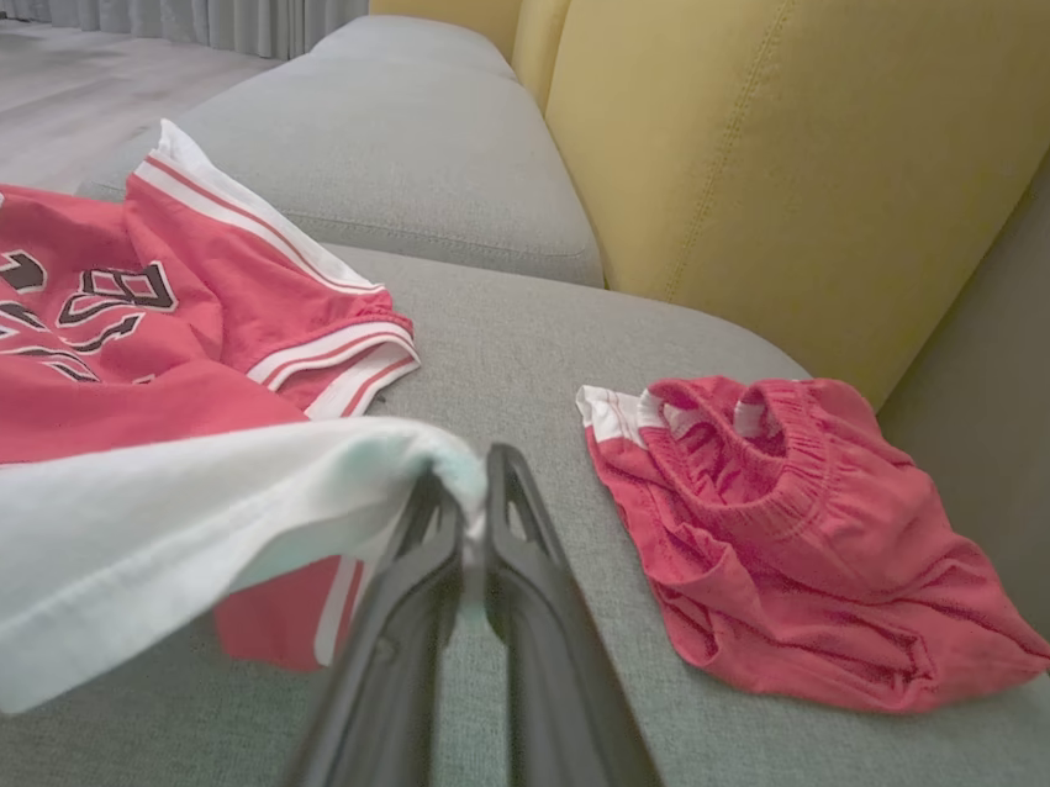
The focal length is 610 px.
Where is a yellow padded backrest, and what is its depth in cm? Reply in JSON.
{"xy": [819, 69], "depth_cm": 47.4}
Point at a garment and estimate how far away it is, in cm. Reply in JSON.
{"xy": [837, 606], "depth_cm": 21.6}
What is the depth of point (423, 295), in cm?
39.1
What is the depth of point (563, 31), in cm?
140.9
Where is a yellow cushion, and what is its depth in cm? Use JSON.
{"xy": [534, 63], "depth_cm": 159.9}
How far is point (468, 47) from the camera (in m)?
1.79
